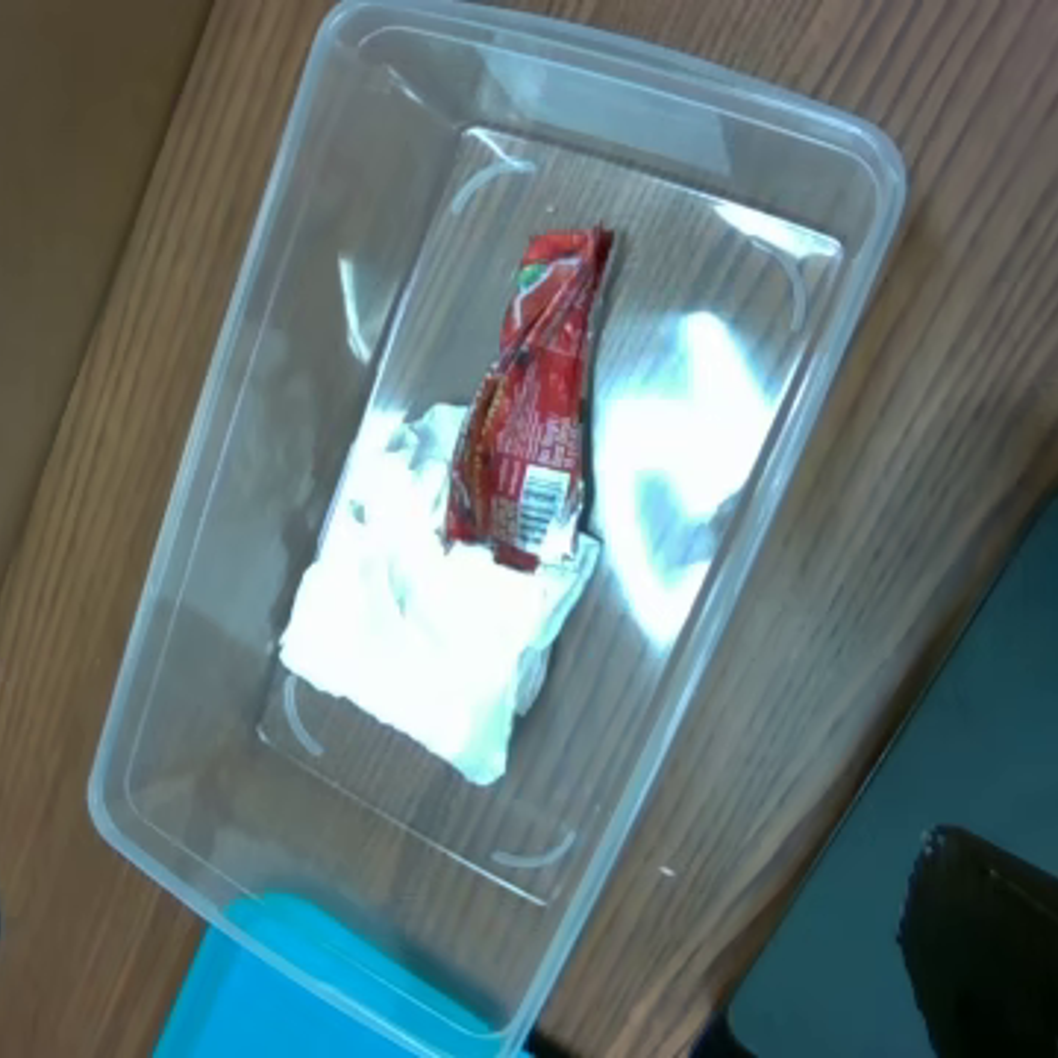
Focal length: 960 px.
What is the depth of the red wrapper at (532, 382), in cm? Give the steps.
Physical size ≈ 12.9 cm
Edges: (508, 564), (552, 232)
Apparent size = sqrt((552 - 508)^2 + (564 - 232)^2) = 335 px
Depth = focal length * physical size / apparent size = 960 * 12.9 / 335 = 37.0 cm
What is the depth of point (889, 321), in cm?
33.6
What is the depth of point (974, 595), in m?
0.33
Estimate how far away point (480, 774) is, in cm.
39.8
